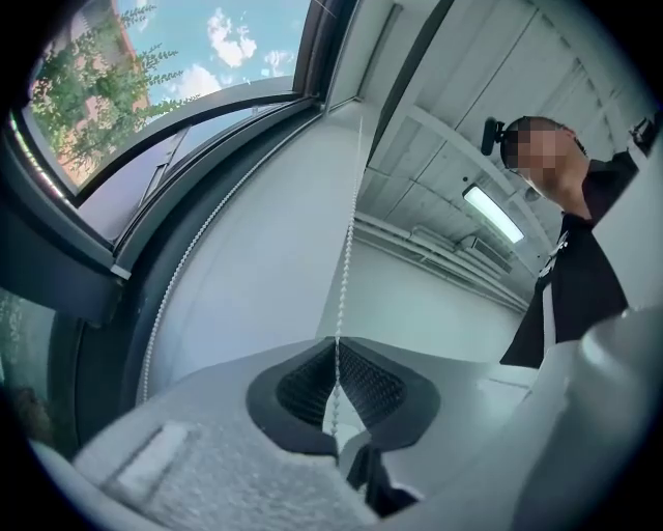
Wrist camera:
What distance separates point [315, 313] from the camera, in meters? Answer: Maybe 0.203 m.
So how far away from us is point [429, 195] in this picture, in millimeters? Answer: Estimated at 1516 mm.
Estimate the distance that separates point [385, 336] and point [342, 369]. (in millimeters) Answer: About 1902 mm, straight-line.
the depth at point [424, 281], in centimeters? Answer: Depth: 209.7 cm.
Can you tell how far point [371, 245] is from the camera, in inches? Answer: Looks like 83.3 in.
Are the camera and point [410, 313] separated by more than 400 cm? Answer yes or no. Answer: No
